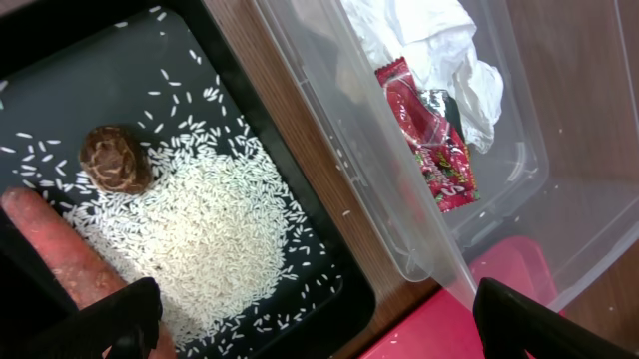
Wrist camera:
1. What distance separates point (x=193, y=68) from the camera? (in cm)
20.9 cm
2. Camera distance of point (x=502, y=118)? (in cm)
29.8 cm
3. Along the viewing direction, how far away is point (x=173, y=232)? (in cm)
22.2 cm
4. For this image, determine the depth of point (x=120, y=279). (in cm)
20.9 cm
